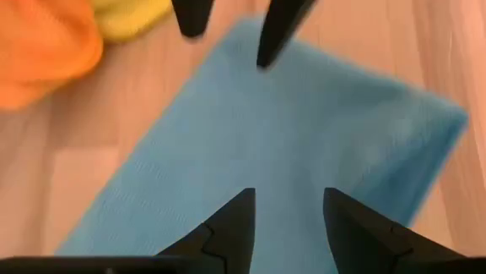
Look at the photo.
The gap from the gripper tips to the orange towel @ 51,42 is around 0.17 m.
Measured from the fingertips in the gripper frame, the blue towel @ 312,125 lies 0.02 m right, 0.01 m up and 0.08 m forward.
Relative to the end effector, the cloth @ 126,14 falls on the left.
In the eye-in-hand camera, the up/down gap between the gripper's aim and the cloth @ 126,14 is 0.08 m up.
